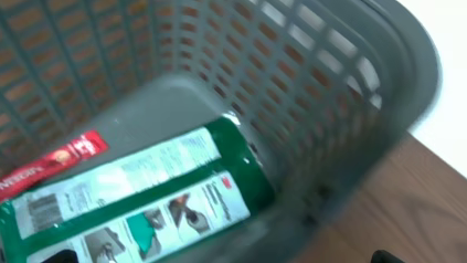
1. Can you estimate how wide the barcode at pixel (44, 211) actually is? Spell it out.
Three centimetres.
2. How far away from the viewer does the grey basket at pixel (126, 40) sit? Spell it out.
Forty-one centimetres.
